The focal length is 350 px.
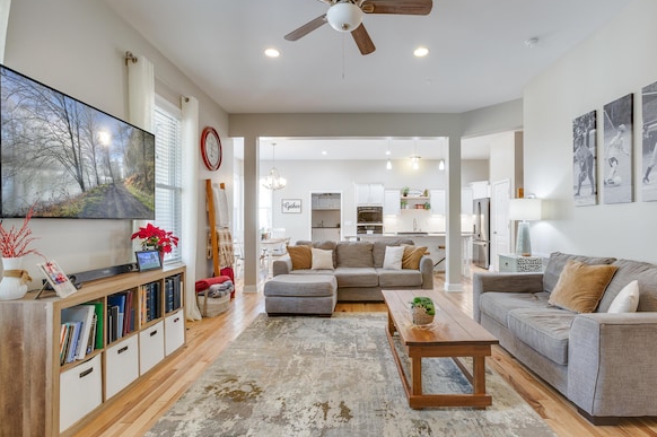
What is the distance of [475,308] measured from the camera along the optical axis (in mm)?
3717

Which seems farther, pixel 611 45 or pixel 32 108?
pixel 611 45

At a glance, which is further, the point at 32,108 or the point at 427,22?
the point at 427,22

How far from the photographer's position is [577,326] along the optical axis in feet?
7.07

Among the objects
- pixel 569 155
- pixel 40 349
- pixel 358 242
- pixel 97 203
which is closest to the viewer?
pixel 40 349

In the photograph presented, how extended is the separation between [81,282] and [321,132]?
438 cm

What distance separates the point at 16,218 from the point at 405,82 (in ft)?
14.0

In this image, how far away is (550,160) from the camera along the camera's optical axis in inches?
166

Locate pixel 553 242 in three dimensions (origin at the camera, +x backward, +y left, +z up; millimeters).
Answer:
(-4162, -2648, -281)

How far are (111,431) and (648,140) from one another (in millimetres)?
4286

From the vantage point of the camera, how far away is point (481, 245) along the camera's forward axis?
29.5ft

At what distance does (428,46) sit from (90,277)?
12.2 feet

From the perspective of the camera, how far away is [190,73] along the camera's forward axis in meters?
4.32

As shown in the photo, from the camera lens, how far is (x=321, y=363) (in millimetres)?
2933

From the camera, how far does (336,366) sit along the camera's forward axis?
2861mm

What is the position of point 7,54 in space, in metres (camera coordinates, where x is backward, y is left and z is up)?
(-2.00, 1.85, 0.94)

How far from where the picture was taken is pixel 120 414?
7.13 feet

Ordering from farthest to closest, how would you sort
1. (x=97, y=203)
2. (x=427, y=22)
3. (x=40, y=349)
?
(x=427, y=22), (x=97, y=203), (x=40, y=349)

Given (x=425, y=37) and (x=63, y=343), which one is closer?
(x=63, y=343)

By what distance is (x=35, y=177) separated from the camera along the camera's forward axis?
2.05 m

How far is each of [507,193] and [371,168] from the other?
12.6ft

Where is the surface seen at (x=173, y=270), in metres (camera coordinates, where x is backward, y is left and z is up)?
(-3.06, 1.37, -0.46)

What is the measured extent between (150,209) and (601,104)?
4.36 metres
